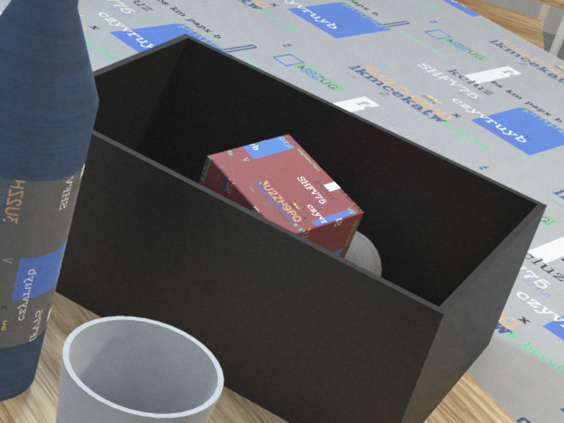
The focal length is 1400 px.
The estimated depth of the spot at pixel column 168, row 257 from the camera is 87.3 centimetres.
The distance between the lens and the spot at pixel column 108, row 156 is 86.9 centimetres.
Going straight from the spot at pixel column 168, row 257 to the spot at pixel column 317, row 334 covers 10.8 centimetres.
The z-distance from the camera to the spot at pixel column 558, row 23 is 424.1 centimetres.
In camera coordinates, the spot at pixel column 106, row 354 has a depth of 73.0 centimetres.
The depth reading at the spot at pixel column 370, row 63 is 144.1 centimetres.
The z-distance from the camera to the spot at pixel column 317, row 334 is 84.0 centimetres.
